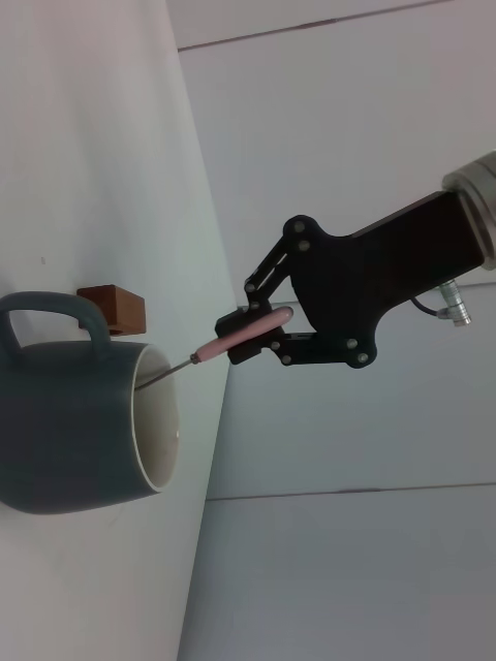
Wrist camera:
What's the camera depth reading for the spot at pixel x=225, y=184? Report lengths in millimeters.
936 mm
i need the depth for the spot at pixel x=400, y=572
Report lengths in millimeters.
652 mm
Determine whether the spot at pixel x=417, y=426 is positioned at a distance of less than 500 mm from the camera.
No
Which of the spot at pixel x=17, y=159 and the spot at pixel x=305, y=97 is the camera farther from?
The spot at pixel x=305, y=97
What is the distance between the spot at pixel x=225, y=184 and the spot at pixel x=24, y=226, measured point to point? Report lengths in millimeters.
571 mm
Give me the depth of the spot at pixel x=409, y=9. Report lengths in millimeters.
769 mm
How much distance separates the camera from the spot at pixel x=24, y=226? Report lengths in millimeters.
399 mm
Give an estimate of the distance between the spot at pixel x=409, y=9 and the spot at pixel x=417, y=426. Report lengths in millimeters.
512 mm
